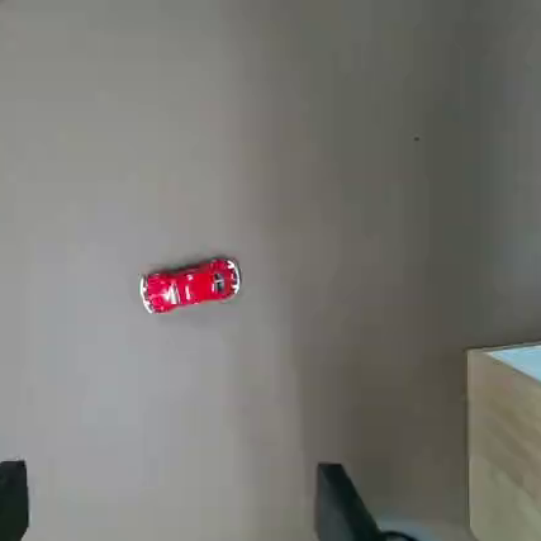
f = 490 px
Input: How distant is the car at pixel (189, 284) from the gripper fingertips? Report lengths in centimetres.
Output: 42.9
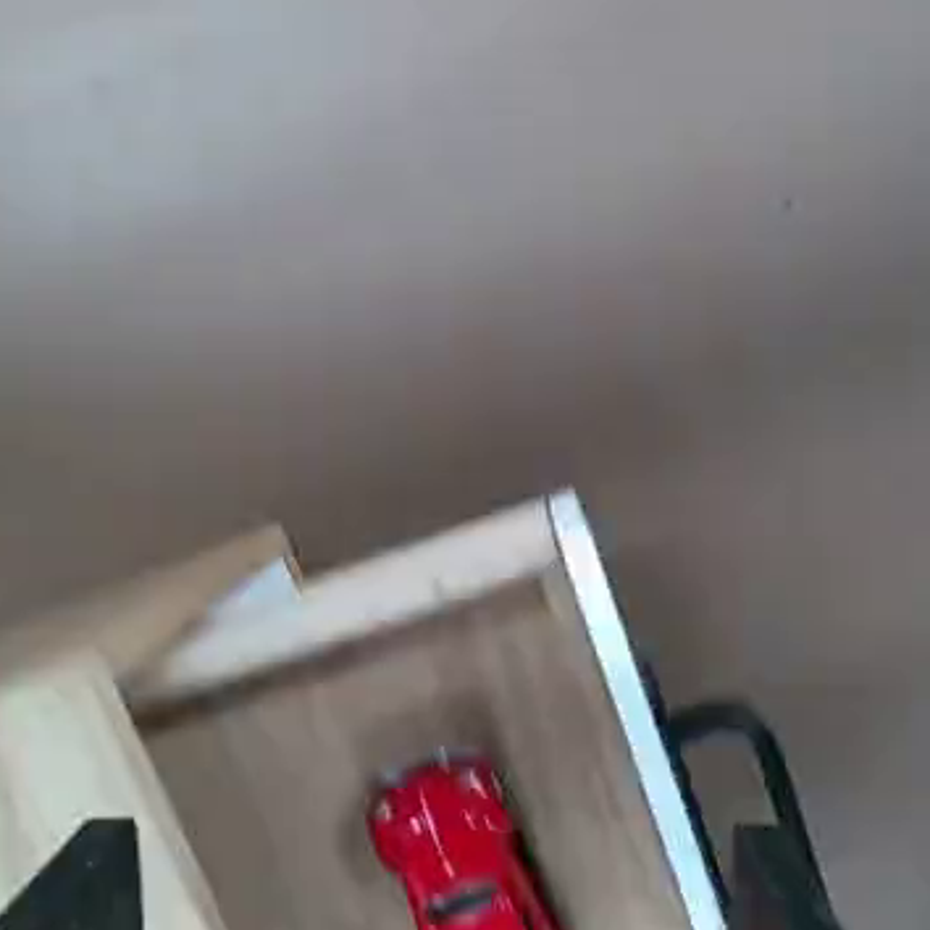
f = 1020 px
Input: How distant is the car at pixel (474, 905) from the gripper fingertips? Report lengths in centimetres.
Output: 20.2
